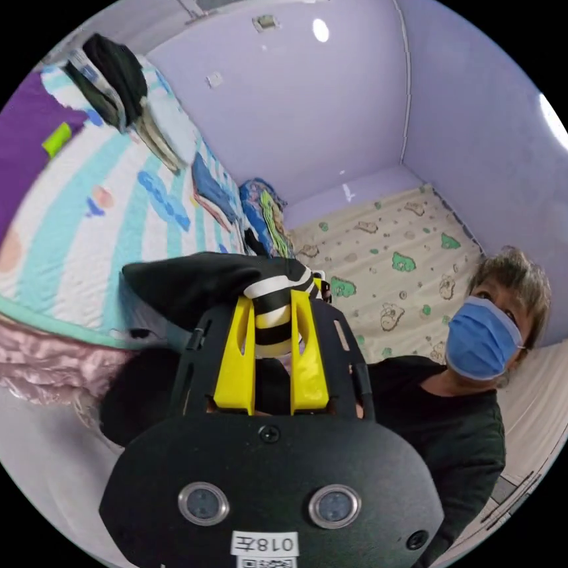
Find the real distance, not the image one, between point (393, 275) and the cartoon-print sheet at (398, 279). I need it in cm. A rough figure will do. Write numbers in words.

Seven centimetres.

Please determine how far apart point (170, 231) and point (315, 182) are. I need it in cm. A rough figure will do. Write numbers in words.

Two hundred thirty-four centimetres.

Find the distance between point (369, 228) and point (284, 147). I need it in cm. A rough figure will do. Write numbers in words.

One hundred thirty-three centimetres.

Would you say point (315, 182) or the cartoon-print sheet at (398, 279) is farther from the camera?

Point (315, 182).

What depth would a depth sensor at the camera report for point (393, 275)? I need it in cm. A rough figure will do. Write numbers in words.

One hundred seventy-six centimetres.

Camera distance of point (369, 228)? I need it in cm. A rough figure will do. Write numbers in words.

One hundred ninety-eight centimetres.

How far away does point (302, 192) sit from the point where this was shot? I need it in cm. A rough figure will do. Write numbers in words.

Two hundred forty centimetres.

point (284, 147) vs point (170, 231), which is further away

Point (284, 147).

